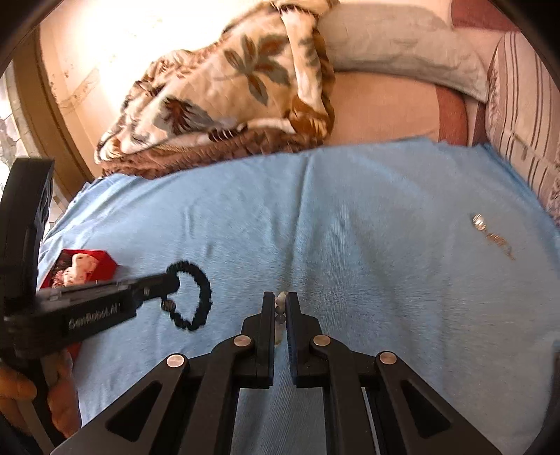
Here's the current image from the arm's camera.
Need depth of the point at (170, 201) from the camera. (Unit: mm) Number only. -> 369
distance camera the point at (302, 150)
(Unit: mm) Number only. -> 392
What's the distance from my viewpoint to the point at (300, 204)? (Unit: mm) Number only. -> 274
